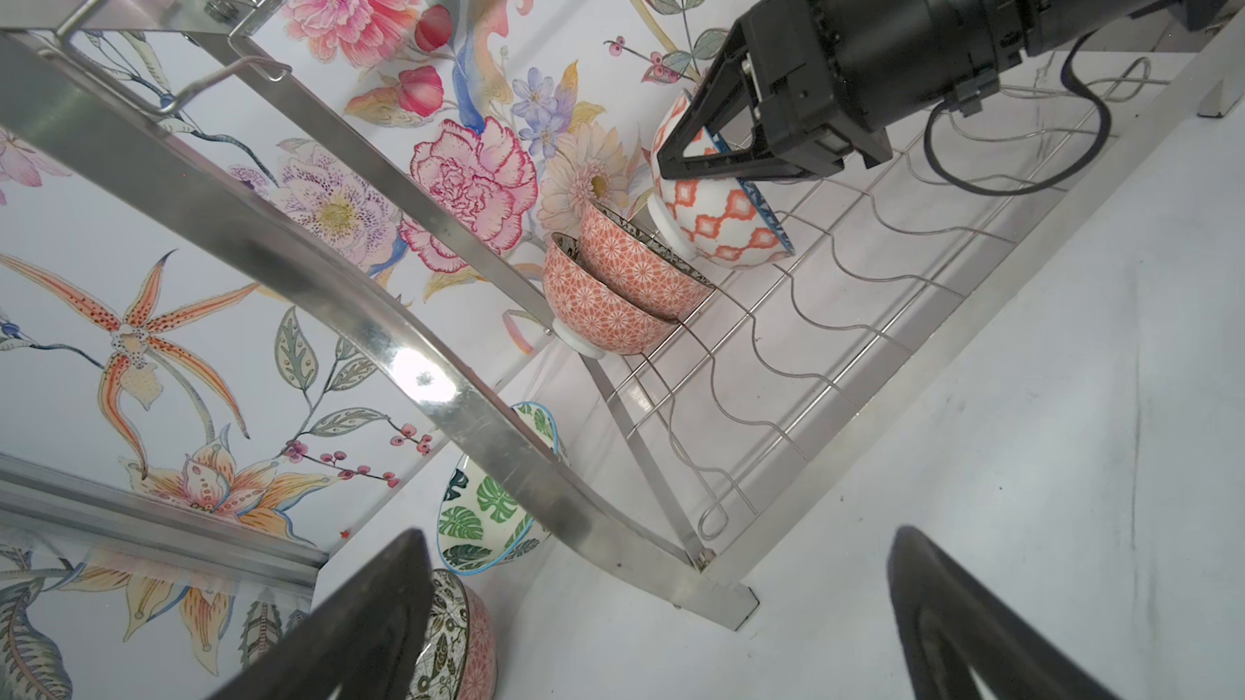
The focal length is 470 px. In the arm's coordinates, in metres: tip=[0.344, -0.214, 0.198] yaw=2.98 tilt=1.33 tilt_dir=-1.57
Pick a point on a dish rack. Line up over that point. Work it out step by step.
Dish rack: at (831, 318)
Where the gripper would land: (897, 694)
Gap right in the image ≈ 0.026 m, ignoring height (the point only appears left of the landing spot because of the viewpoint)
Gap up in the image ≈ 0.194 m
Image right, in the arm's axes = (cos(yaw), sin(yaw)) = (cos(2.98), sin(2.98)) = (-0.987, 0.161)
Image up, in the arm's axes = (-sin(yaw), cos(yaw)) = (-0.161, -0.987)
Move = gap right × image right + gap up × image up = 0.026 × (-0.987, 0.161) + 0.194 × (-0.161, -0.987) = (-0.057, -0.187) m
Goal = tip + move = (0.344, -0.214) + (-0.057, -0.187) = (0.287, -0.401) m
Length of the move = √((-0.057)² + (-0.187)²) = 0.195 m
Already lined up (within 0.02 m)? 0.195 ≥ 0.02, so no
